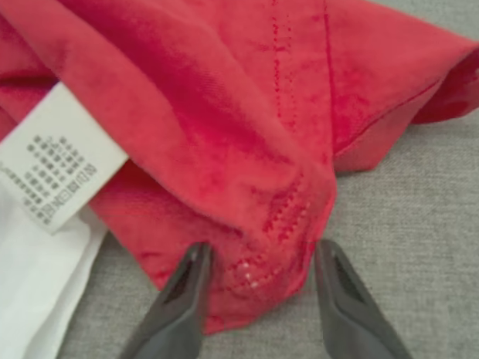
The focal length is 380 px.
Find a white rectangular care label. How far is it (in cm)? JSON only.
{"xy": [55, 157], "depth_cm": 9.6}
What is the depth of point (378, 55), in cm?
11.3
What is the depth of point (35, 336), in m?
0.107
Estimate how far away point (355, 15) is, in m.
0.121
